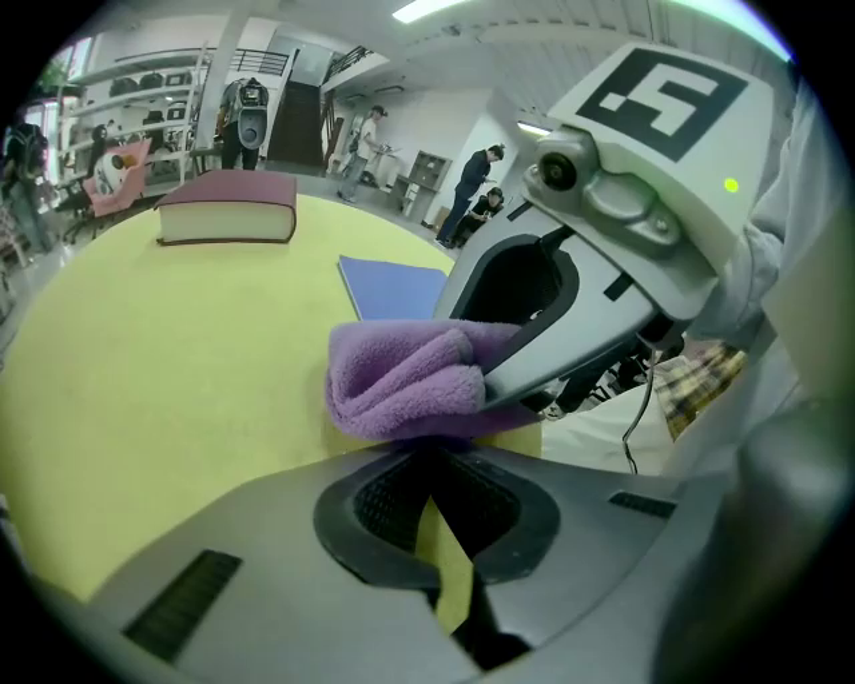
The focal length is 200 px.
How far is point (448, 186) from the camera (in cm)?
344.0
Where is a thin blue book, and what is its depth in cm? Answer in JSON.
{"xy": [396, 285], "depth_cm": 21.3}
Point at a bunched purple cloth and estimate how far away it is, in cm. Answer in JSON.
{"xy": [401, 381], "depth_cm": 8.1}
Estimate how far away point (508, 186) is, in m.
4.045
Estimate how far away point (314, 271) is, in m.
0.175
